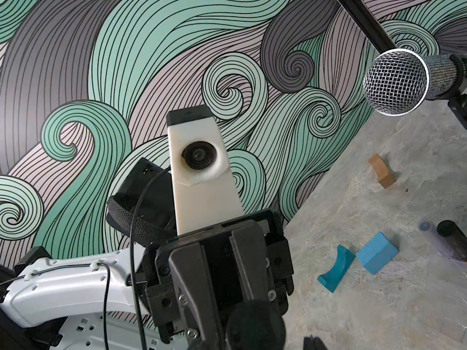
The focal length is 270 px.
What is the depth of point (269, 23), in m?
0.649
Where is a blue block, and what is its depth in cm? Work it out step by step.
Pixel: (378, 251)
Endpoints: (363, 266), (389, 241)
Span in the image = sqrt((389 - 363)^2 + (266 - 241)^2) = 36 px
Actual span ≈ 5.3 cm
Depth = focal length * actual span / span in the image = 270 * 5.3 / 36 = 39.8 cm
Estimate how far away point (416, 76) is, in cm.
22.2
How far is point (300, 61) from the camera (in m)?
0.688
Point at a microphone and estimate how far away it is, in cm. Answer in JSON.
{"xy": [407, 78], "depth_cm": 22.5}
